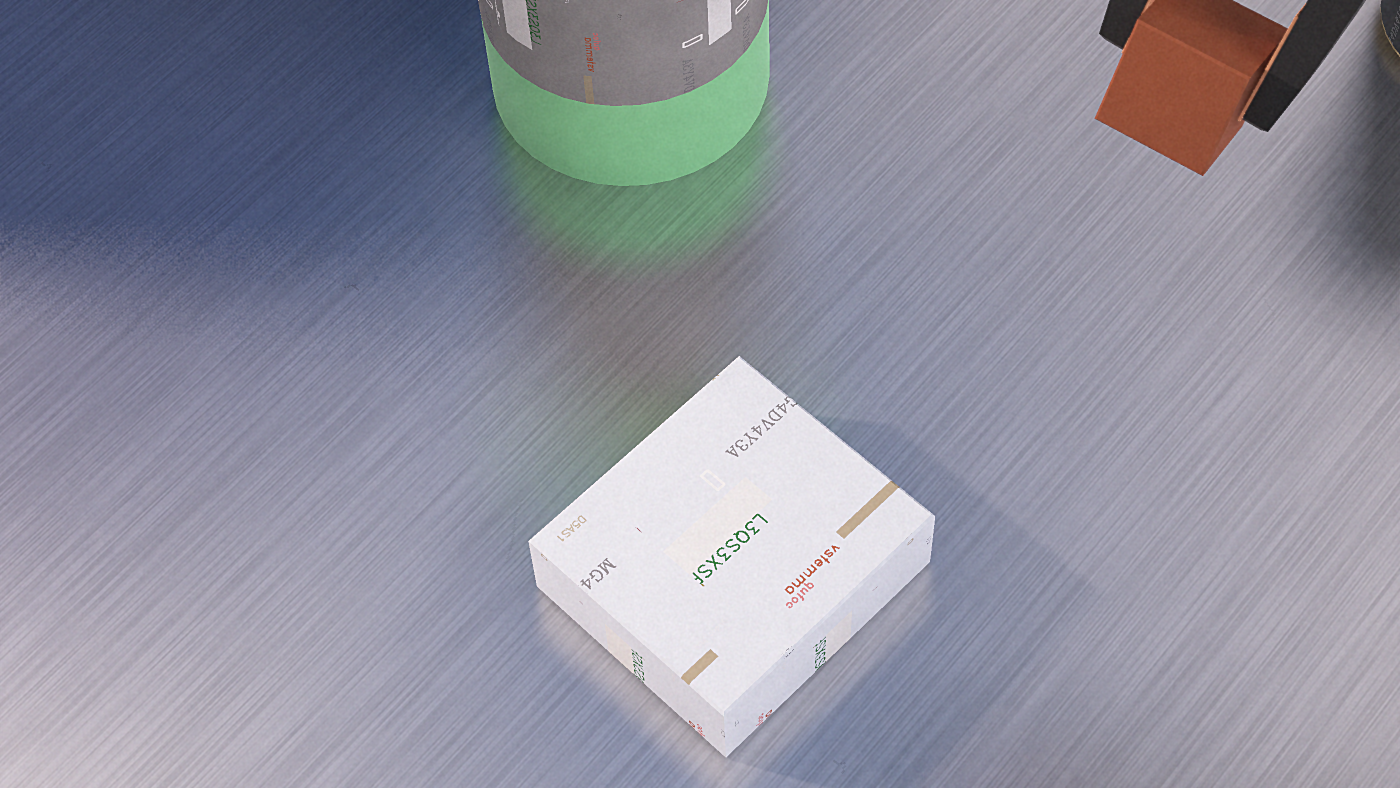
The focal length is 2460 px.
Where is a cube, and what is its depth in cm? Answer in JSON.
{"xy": [1189, 77], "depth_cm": 48.2}
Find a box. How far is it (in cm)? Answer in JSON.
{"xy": [732, 553], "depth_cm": 65.8}
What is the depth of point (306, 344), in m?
0.730
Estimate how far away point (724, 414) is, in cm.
68.1
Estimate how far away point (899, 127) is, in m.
0.766
